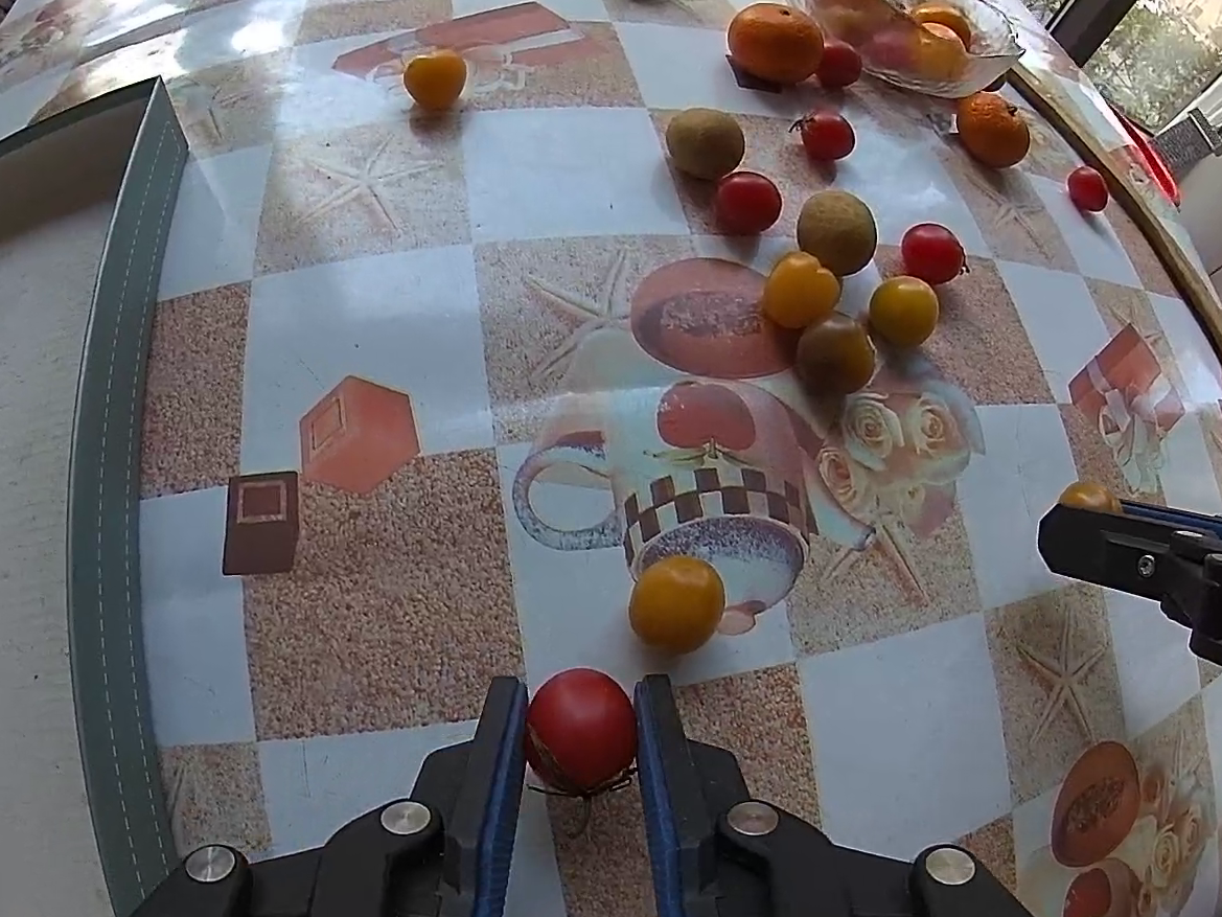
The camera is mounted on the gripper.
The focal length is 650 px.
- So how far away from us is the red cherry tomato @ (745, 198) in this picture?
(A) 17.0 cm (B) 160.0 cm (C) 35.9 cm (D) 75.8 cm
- (A) 17.0 cm
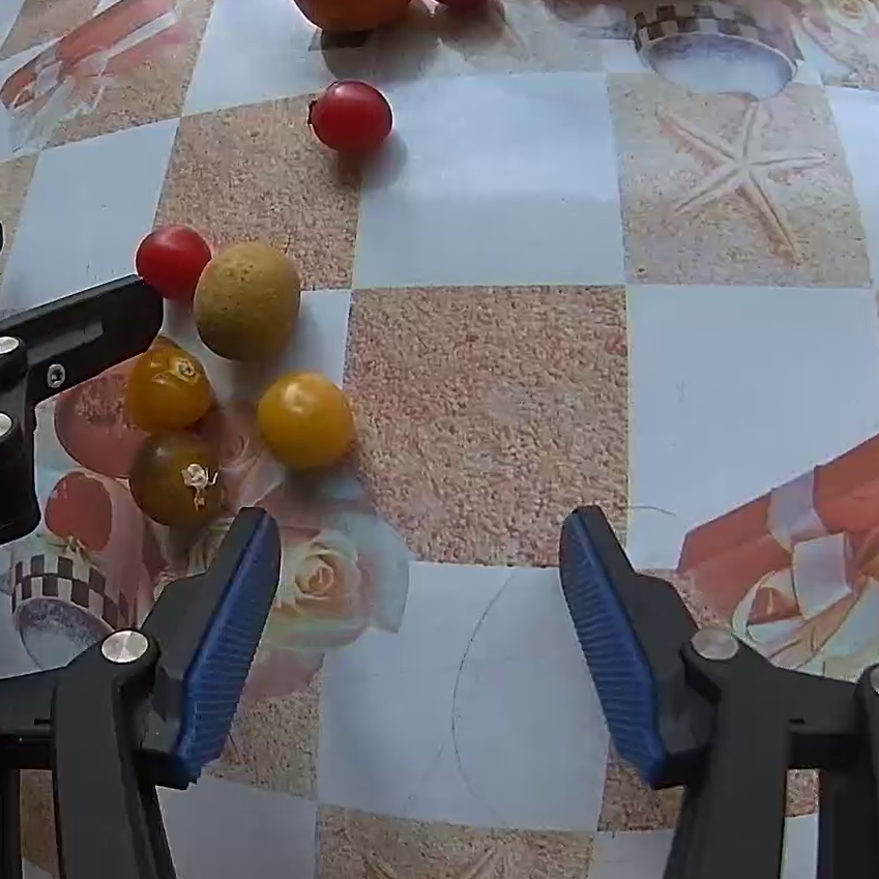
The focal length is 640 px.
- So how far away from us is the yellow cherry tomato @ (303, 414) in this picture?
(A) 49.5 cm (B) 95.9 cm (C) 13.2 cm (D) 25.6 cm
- (C) 13.2 cm
